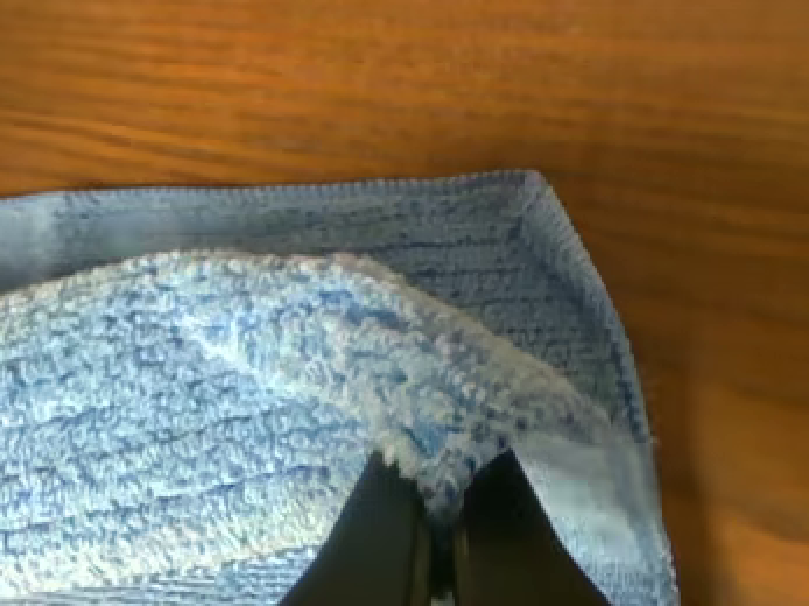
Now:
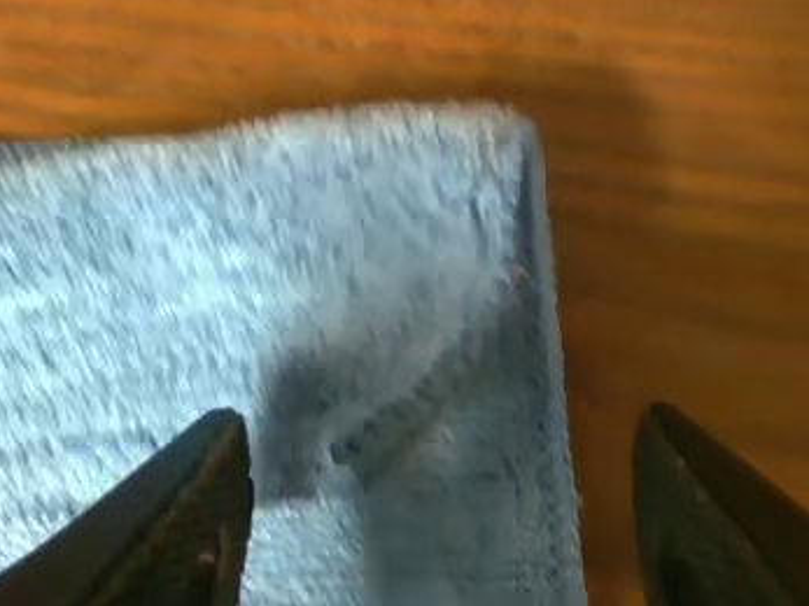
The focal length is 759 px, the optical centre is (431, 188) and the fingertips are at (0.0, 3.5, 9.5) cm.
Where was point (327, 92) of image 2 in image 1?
[471, 149]
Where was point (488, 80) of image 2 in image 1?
[589, 141]
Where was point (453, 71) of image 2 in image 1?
[563, 134]
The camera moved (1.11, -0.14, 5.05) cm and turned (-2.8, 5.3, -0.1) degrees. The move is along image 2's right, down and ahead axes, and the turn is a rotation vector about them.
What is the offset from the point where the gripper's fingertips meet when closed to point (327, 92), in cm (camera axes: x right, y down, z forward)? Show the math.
Same point in image 1: (471, 149)
Lens distortion: small
Without the rotation = (471, 149) rotated by (2.8, -5.3, 0.1) degrees = (401, 112)
Disparity in x = 401 - 327 = 74 px
Pixels from centre = 401 - 431 = -30 px
Depth = (focal length * move right - pixels from centre * move ahead) / disparity = (759 * 1.11 - (-30) * 5.05) / 74 = (842.49 - (-151.5)) / 74 = 993.99 / 74 = 13.4 cm
Right of the camera = (x - centre x) * depth / focal length = (327 - 431) * 13.4 / 759 = -1.8 cm
Down from the camera = (y - centre y) * depth / focal length = (92 - 188) * 13.4 / 759 = -1.7 cm
Offset = (right, down, depth) - fingertips = (-1.8, -1.7, 13.4) - (0.0, 3.5, 9.5) = (-1.8, -5.2, 3.9) cm
Between the fingers? no
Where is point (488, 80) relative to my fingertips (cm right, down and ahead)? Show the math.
Same point in image 1: (589, 141)
Lens distortion: small
Without the rotation = (589, 141) rotated by (2.8, -5.3, 0.1) degrees = (518, 105)
Disparity in x = 518 - 488 = 30 px
Pixels from centre = 518 - 431 = 87 px
Depth = (focal length * move right - pixels from centre * move ahead) / disparity = (759 * 1.11 - 87 * 5.05) / 30 = (842.49 - 439.35) / 30 = 403.14 / 30 = 13.4 cm
Right of the camera = (x - centre x) * depth / focal length = (488 - 431) * 13.4 / 759 = 1.0 cm
Down from the camera = (y - centre y) * depth / focal length = (80 - 188) * 13.4 / 759 = -1.9 cm
Offset = (right, down, depth) - fingertips = (1.0, -1.9, 13.4) - (0.0, 3.5, 9.5) = (1.0, -5.4, 3.9) cm
Between the fingers? no
